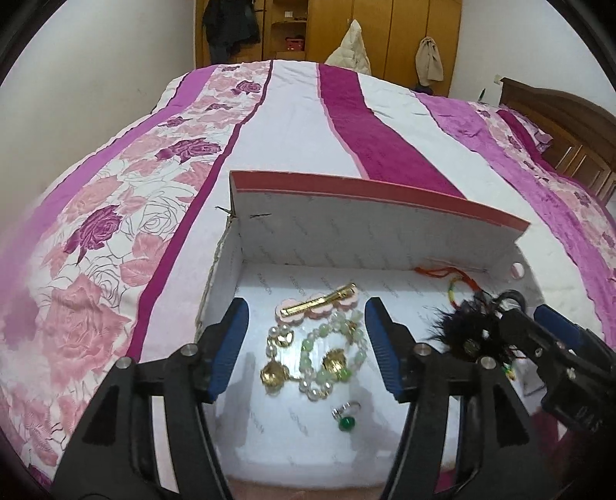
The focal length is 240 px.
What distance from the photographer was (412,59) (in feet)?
5.416

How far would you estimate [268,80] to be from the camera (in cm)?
75.5

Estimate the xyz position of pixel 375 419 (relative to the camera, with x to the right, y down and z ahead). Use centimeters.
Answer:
(4.5, 11.0, 11.4)

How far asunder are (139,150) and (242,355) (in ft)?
1.474

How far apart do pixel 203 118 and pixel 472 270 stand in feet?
2.083

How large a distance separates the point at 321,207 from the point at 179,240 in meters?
0.137

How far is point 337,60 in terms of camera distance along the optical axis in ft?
5.487

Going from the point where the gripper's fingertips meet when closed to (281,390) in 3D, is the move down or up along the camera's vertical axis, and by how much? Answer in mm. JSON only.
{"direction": "down", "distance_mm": 55}

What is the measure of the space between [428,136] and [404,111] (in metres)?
0.253

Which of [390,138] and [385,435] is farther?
[390,138]

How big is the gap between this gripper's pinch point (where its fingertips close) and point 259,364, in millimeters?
52

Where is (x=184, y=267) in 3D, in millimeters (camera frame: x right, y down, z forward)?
(-101, 19, 181)

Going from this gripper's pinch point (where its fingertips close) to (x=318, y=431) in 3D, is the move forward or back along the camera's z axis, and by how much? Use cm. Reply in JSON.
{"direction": "back", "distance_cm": 2.2}

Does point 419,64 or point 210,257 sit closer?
point 210,257

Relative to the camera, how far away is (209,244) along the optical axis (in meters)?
0.204

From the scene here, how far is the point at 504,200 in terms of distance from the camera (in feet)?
1.125

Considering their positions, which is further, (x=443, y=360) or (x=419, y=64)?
(x=419, y=64)

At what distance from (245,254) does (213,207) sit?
8.4cm

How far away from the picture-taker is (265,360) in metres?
0.140

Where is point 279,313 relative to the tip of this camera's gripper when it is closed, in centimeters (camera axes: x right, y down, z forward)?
(-1.7, 1.3, 2.8)

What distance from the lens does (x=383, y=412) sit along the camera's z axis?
117 millimetres

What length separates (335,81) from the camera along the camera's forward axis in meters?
0.798

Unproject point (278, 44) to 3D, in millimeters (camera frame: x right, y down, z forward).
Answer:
(-280, -2245, 1917)

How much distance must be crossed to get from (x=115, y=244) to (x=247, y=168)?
0.649ft

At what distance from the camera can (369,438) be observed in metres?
0.105

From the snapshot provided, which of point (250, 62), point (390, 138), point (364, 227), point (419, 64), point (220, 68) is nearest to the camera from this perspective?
point (364, 227)

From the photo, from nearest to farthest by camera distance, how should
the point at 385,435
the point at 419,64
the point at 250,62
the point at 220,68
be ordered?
the point at 385,435
the point at 220,68
the point at 419,64
the point at 250,62
